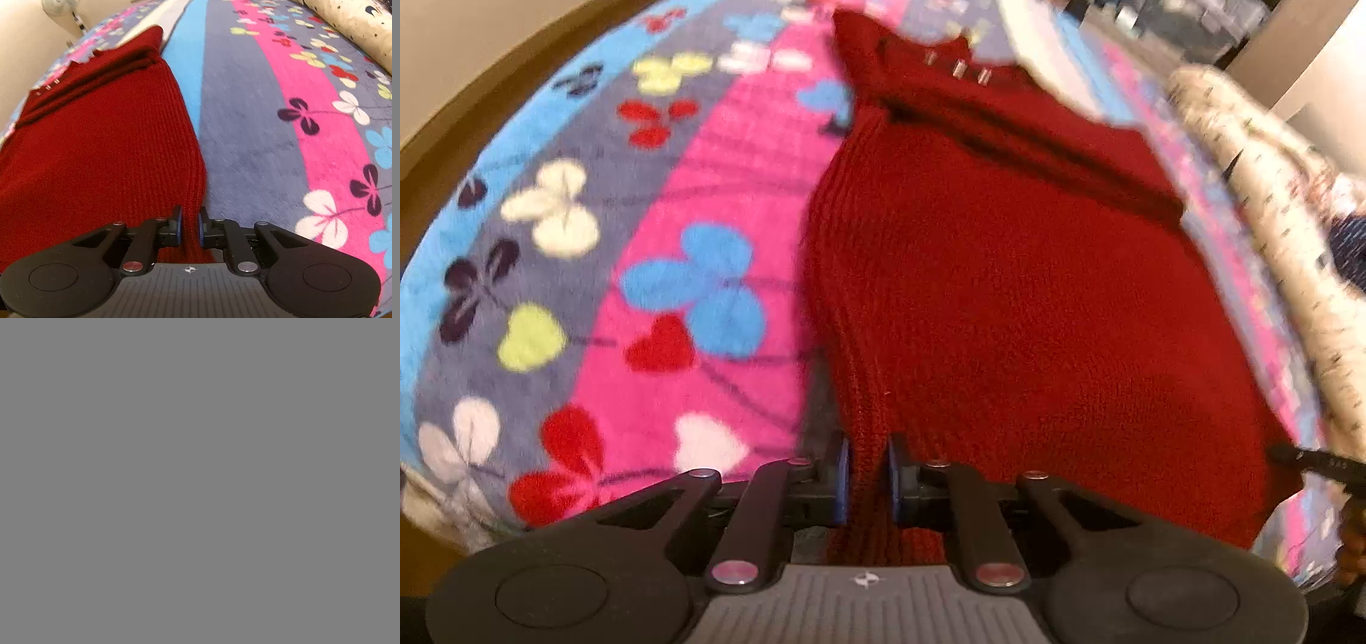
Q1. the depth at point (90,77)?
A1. The depth is 344 mm.

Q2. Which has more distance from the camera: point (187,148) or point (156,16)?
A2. I think point (156,16).

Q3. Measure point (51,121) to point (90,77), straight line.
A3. approx 124 mm

